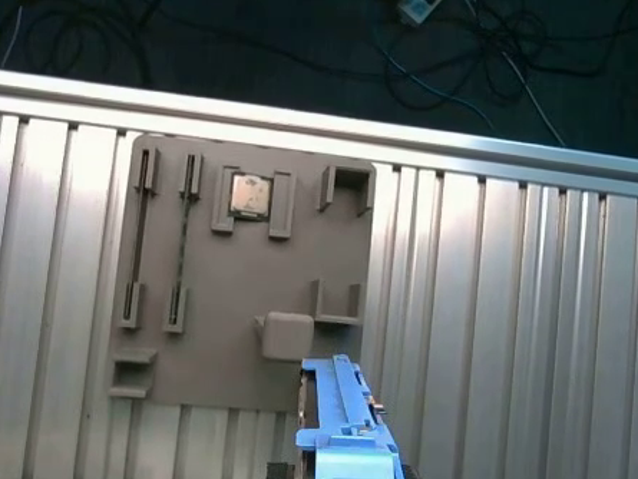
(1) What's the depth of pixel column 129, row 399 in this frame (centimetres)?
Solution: Looks like 45.6 centimetres.
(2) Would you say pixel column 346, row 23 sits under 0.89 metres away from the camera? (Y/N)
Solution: N
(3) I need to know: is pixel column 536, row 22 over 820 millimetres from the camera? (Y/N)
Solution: Y
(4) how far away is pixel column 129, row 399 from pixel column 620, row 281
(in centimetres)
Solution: ~44.9 centimetres
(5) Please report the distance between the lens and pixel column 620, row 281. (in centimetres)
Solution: I'd say 52.5 centimetres.
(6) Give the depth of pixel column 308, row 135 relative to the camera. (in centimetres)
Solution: 50.1 centimetres from the camera.
